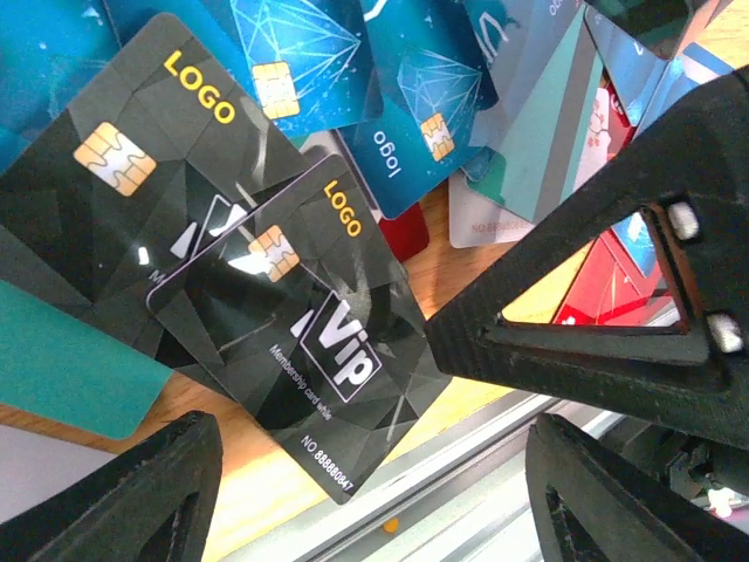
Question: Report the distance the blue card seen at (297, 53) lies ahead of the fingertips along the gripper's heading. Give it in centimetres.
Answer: approx. 3.9 centimeters

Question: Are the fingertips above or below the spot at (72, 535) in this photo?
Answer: above

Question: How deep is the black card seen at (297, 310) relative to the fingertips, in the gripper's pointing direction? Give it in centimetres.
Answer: approx. 2.5 centimeters

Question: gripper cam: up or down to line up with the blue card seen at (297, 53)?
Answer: up

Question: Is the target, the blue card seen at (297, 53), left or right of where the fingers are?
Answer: left

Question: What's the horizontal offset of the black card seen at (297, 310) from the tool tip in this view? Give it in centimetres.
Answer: left 1.9 centimeters

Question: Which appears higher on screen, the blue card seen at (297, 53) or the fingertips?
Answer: the blue card seen at (297, 53)

